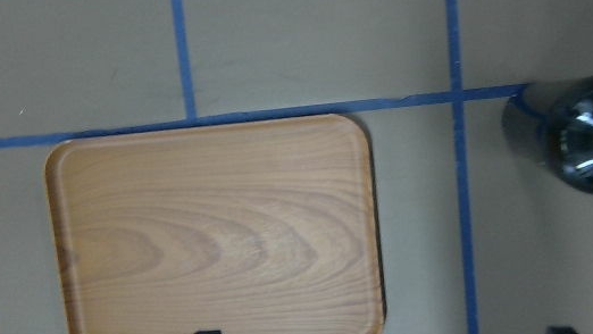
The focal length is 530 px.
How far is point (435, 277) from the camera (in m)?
0.483
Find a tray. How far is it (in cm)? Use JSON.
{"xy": [236, 230], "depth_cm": 49.3}
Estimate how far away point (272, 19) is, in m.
0.469
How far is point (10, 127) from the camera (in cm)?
50.5
